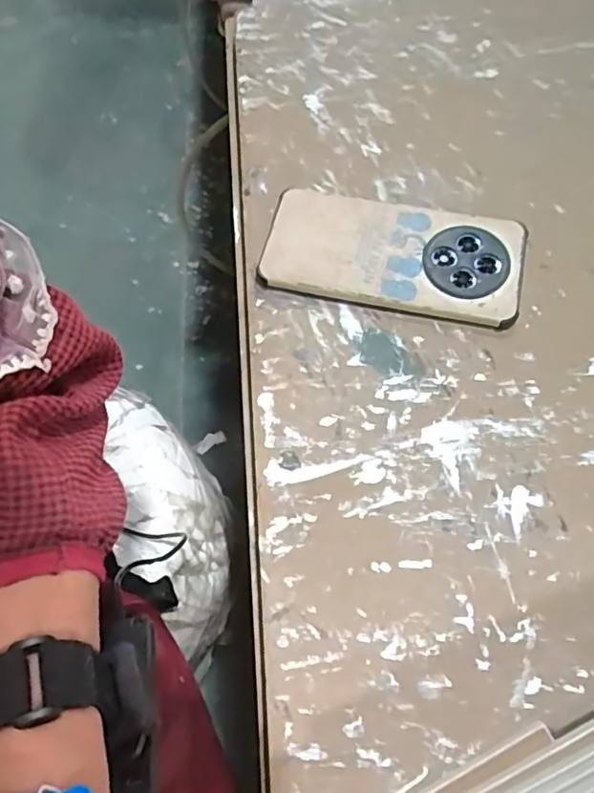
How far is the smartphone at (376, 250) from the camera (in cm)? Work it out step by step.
Edge pixels: (267, 234), (522, 277)
True size across the line of sight ≈ 16.8 cm
Apparent size = √((522 − 267)² + (277 − 234)²) = 259 px
Focal length ≈ 570 px
Distance from the camera = focal length × true size / apparent size = 570 × 16.8 / 259 = 37.0 cm
